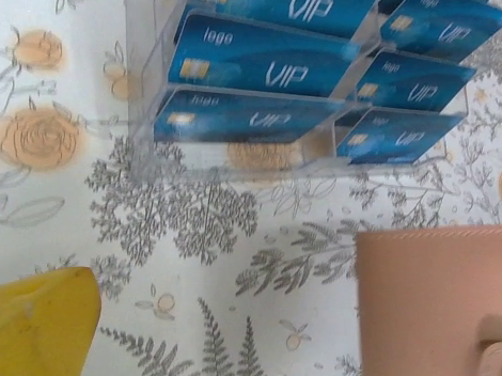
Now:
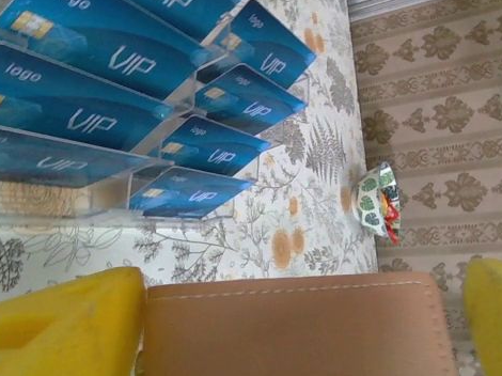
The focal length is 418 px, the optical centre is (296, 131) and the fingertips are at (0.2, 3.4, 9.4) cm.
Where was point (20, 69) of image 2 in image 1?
[215, 33]
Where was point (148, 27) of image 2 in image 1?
out of view
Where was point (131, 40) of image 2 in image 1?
out of view
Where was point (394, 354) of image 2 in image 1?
out of view
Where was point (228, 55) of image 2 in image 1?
out of view
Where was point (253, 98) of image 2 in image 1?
[446, 21]
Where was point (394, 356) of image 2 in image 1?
out of view
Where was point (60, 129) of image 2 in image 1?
[260, 86]
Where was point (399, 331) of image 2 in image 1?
out of view
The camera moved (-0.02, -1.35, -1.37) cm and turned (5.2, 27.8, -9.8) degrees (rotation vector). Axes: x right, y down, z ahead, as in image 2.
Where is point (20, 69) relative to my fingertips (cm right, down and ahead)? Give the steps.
Same point in image 1: (215, 33)
Lens distortion: small
With the camera's turn undone = (215, 33) rotated by (-5.2, -27.8, 9.8) degrees = (-12, 19)
Shift in y = 19 - 69 = -50 px
Pixels from centre = 19 - 131 = -112 px
Depth = (focal length × move down - pixels from centre × move ahead) / shift = (418 × (-1.35) - (-112) × (-1.37)) / (-50) = (-564.3 - 153.44) / (-50) = -717.74 / (-50) = 14.4 cm
Right of the camera ≈ -9.7 cm
Down from the camera ≈ -2.1 cm
From the fingertips = (right, down, depth) - fingertips = (-9.7, -2.1, 14.4) - (0.2, 3.4, 9.4) = (-9.9, -5.5, 5.0) cm
Would the fingertips close on that exact spot? no
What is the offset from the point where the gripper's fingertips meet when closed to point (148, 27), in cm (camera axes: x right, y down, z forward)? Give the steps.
Same point in image 1: out of view, so can't triangulate
Depth by eye ≈ 17.4 cm
Right of the camera = (x - centre x) × depth / focal length = (148 - 296) × 17.4 / 418 = -6.2 cm
Down from the camera = (y - centre y) × depth / focal length = (27 - 131) × 17.4 / 418 = -4.3 cm
From the fingertips = (right, down, depth) - fingertips = (-6.2, -4.3, 17.4) - (0.2, 3.4, 9.4) = (-6.4, -7.7, 8.0) cm
Would the fingertips close on that exact spot? no
